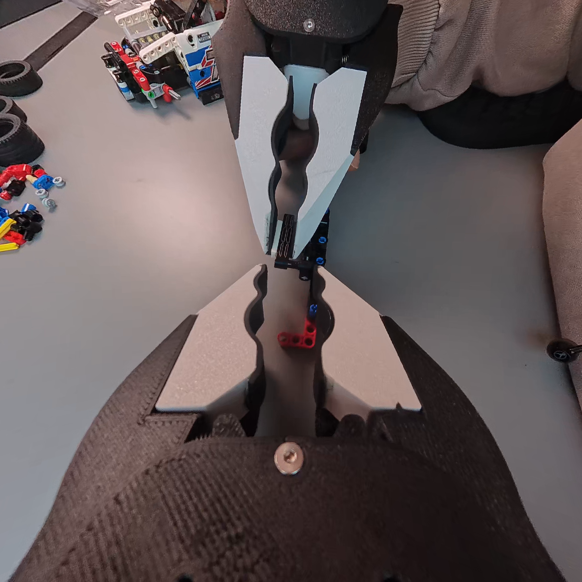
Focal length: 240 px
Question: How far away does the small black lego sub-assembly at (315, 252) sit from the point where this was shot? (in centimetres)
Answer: ~16.2 centimetres.

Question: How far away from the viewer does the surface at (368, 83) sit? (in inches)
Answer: ~5.0 inches.

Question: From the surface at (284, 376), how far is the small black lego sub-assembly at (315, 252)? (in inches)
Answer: ~3.2 inches.

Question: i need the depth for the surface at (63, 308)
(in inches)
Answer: ~6.6 inches.

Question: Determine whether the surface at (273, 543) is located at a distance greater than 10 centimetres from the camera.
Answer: No.

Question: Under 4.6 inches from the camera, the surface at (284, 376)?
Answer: No.

